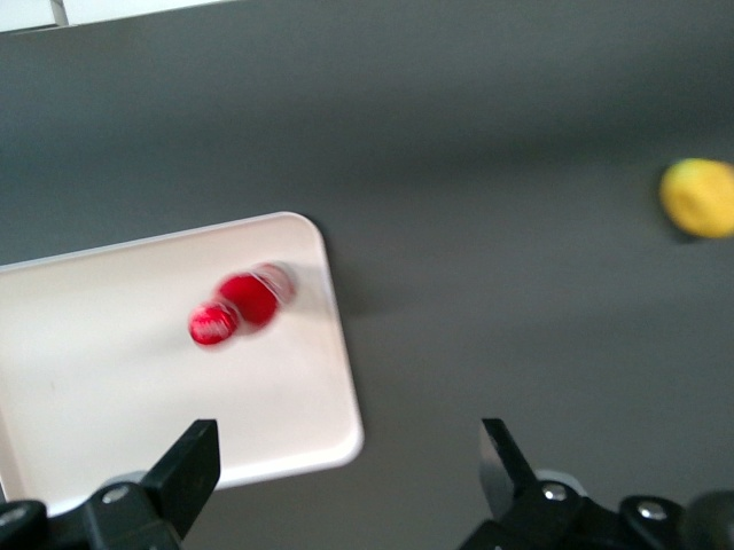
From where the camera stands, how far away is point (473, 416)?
46.4 centimetres

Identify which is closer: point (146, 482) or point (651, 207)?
point (146, 482)

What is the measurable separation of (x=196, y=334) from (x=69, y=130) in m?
0.281

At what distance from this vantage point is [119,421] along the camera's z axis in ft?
1.484

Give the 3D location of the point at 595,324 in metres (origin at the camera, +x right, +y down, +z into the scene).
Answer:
(0.233, 0.051, 0.459)

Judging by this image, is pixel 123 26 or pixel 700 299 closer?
pixel 123 26

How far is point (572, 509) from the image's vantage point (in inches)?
3.47

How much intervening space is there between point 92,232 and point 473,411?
1.402 feet

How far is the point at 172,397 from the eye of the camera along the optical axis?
452mm

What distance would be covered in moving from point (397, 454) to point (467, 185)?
28.9 cm

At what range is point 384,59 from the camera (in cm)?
42.9

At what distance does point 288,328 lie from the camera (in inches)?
17.64

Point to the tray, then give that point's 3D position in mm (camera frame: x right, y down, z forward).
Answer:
(115, 390), at (-263, 117, 449)

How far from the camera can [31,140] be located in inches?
16.71

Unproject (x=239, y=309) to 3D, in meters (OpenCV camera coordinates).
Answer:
(-0.098, 0.025, 0.326)

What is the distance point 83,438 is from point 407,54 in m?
0.510

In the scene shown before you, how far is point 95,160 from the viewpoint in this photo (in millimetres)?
428

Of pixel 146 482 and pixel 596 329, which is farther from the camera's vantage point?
pixel 596 329
